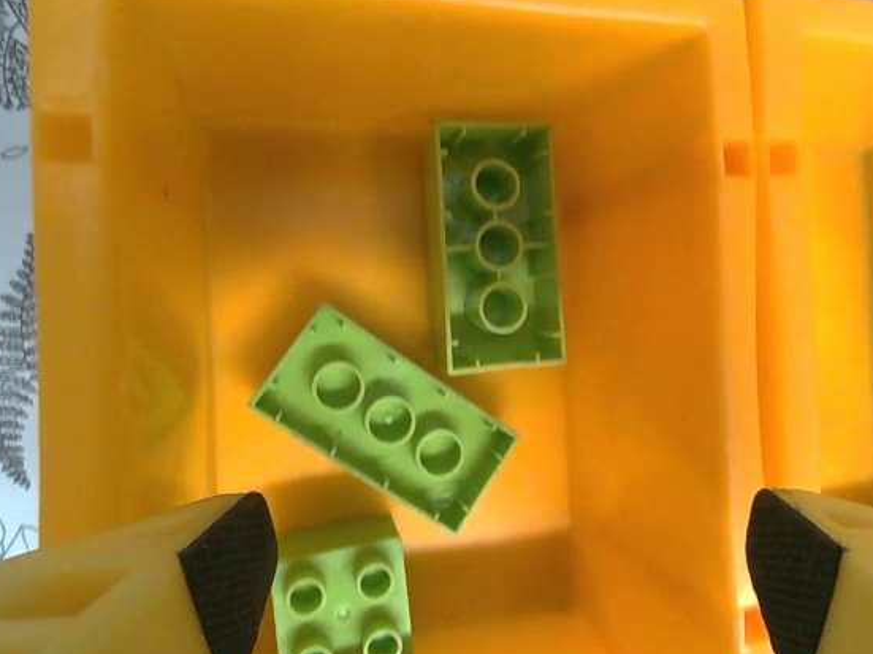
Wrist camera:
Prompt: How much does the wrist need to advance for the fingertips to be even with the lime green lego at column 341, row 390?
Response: The lime green lego at column 341, row 390 lies ahead of the gripper tips, along the gripper axis, by 0.05 m.

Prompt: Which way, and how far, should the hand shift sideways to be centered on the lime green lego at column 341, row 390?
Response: The lateral shift required before the jaws line up with the lime green lego at column 341, row 390 is 0.04 m to the left.

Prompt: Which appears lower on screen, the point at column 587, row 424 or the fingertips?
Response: In the 2D image, the fingertips appear lower than the point at column 587, row 424.

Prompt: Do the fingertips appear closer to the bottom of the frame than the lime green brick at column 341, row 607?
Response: No.

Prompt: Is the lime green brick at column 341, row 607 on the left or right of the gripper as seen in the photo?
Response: Measured against the claw, the lime green brick at column 341, row 607 lies left.

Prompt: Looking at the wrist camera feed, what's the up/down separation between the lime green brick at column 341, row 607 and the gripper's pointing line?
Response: In the wrist view, the vertical jog that puts the tool tip in line with the lime green brick at column 341, row 607 is 0.06 m down.

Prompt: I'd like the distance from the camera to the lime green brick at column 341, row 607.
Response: The estimated depth of the lime green brick at column 341, row 607 from the camera is 0.15 m.

